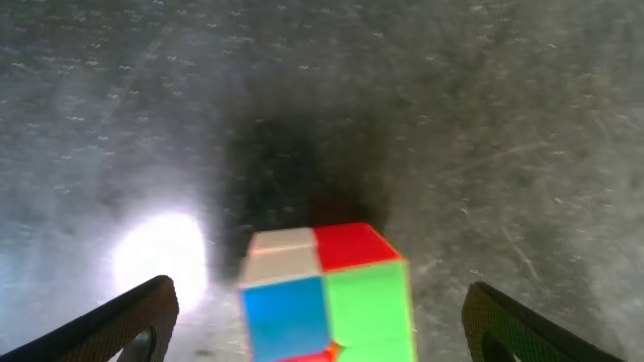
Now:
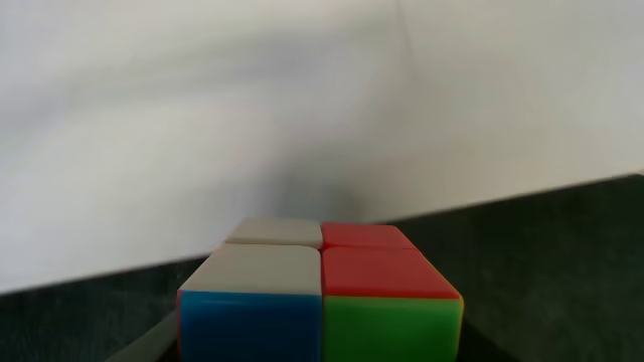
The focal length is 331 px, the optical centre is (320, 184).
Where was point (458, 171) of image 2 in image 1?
out of view
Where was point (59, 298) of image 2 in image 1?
out of view
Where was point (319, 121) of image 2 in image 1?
out of view
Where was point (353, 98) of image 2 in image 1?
out of view
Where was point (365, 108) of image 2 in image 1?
out of view
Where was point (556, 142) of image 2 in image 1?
out of view
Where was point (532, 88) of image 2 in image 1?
out of view
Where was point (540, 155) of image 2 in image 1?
out of view
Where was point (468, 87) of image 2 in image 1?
out of view
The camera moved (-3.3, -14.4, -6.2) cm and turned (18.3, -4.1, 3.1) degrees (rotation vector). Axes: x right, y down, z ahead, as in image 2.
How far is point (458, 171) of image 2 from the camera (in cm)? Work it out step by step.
In image 1: out of view, so can't triangulate
Estimated depth ≈ 15.8 cm
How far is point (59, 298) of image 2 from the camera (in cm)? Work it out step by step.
In image 1: out of view, so can't triangulate
Estimated depth ≈ 21.8 cm
